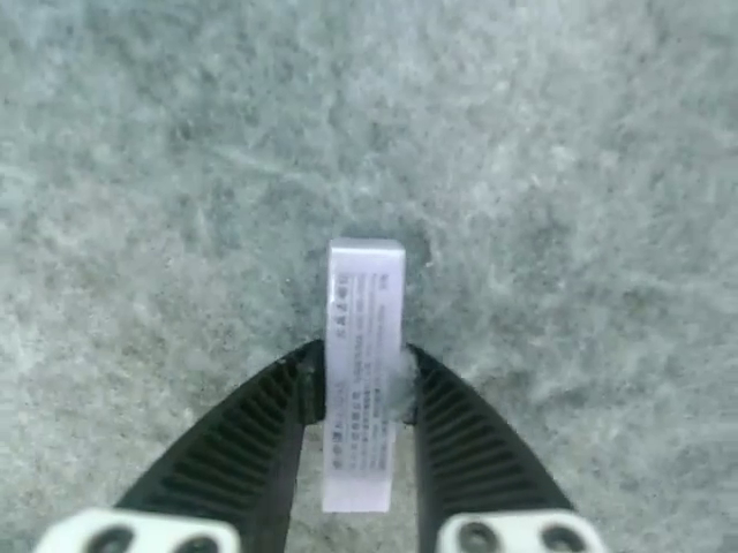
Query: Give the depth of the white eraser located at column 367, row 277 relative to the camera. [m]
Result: 0.107
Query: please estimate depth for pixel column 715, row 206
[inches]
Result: 4.5
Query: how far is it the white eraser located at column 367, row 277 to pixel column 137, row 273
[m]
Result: 0.055
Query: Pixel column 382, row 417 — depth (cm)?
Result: 11.8
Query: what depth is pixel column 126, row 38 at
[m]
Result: 0.105
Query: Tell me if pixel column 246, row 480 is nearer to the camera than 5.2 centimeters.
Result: No
